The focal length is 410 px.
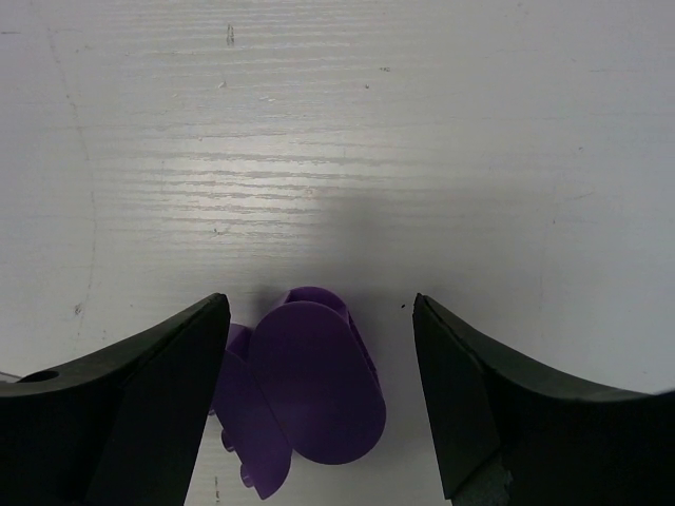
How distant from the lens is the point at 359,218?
0.17 m

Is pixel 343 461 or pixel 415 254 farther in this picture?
pixel 415 254

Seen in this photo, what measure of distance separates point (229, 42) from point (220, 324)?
0.11m

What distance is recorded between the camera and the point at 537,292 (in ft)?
0.58

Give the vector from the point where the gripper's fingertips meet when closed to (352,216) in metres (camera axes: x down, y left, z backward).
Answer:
(-0.034, -0.013, -0.024)

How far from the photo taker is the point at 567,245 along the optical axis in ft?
0.57

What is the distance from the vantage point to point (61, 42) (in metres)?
0.17

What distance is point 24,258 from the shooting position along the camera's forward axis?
0.17 metres

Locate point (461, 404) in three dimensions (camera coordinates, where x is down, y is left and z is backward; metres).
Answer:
(0.034, -0.029, -0.096)

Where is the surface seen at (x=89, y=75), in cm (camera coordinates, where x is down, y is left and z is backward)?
(-7.5, 10.1, -16.6)

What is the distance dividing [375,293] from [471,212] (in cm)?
5.3

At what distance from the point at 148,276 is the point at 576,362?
0.622ft

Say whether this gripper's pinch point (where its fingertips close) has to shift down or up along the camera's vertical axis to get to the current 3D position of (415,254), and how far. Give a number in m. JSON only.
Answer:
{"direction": "up", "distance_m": 0.019}

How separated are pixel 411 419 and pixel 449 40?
161 mm

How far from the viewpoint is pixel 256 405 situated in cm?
14.9

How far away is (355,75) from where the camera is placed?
16.7 cm

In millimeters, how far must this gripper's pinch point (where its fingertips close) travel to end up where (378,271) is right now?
37

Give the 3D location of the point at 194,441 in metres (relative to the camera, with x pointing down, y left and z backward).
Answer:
(0.052, 0.041, -0.117)

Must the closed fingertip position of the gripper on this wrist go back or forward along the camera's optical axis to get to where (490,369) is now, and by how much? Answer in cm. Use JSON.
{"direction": "back", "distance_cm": 6.6}

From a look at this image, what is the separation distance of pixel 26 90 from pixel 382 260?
0.16m

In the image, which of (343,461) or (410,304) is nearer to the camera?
(343,461)

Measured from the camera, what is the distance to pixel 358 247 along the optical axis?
6.86 inches

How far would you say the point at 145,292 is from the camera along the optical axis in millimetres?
176
